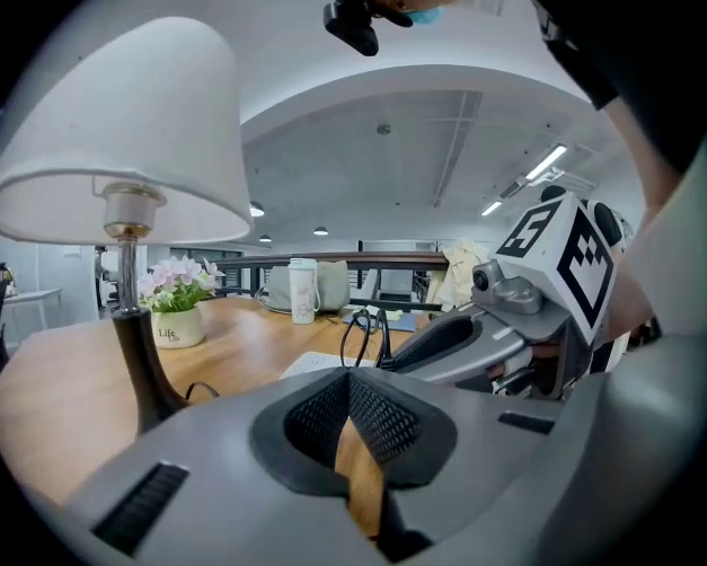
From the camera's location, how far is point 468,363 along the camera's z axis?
0.270 feet

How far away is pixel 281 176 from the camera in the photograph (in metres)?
3.634

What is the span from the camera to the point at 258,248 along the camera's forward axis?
6.203 m

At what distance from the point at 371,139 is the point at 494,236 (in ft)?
16.830

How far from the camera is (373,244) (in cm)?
597.0

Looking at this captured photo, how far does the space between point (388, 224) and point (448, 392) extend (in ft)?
19.212

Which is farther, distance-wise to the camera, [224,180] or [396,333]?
[396,333]

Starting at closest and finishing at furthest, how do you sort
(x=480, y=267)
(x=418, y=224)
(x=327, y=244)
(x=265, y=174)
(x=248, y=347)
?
(x=480, y=267), (x=248, y=347), (x=265, y=174), (x=418, y=224), (x=327, y=244)

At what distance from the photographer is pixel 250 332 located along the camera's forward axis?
391 millimetres

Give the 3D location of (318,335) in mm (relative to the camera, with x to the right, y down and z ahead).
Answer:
(-87, 131, 408)

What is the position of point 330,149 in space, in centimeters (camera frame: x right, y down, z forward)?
(-44.7, -267.7, 287.3)

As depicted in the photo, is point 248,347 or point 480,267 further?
point 248,347

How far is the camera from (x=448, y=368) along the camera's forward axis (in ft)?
0.289

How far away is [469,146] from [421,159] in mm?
1031

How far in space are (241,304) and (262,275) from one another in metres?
0.407

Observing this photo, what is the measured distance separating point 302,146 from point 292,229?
12.028 ft

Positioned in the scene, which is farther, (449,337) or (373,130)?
(373,130)

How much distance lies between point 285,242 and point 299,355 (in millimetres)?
6885

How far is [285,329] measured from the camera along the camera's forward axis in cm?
42.8

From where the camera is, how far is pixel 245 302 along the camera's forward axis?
712 millimetres

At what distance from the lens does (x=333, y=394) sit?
0.283 ft

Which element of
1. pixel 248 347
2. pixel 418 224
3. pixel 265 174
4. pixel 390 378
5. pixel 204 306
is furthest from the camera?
pixel 418 224

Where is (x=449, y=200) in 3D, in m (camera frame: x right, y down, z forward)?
(2.899, -2.513, 4.460)
